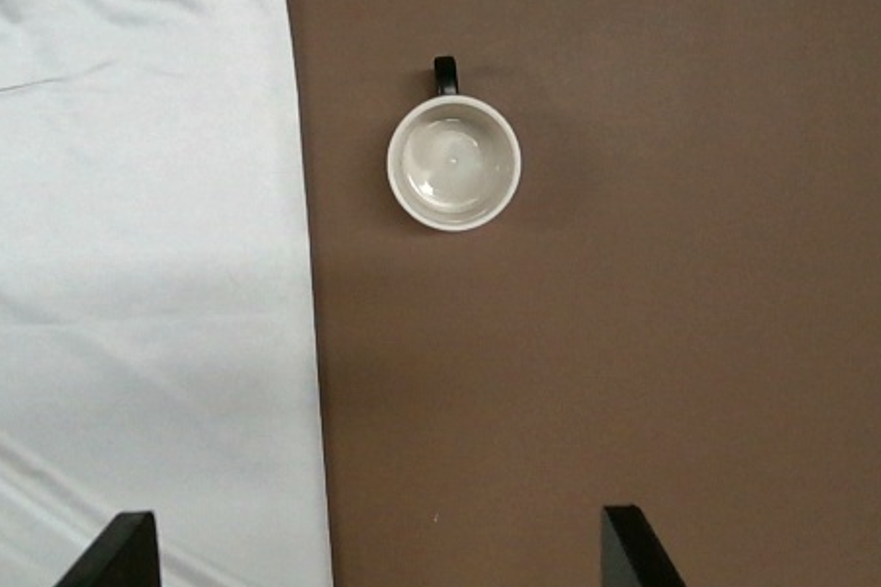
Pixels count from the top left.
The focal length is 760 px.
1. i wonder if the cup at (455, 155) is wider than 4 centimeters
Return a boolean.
true
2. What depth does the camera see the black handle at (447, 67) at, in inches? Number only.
22.1
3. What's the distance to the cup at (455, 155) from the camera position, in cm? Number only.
61.2
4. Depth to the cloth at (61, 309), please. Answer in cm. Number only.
63.4
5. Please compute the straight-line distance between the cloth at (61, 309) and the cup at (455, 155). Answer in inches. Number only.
14.0
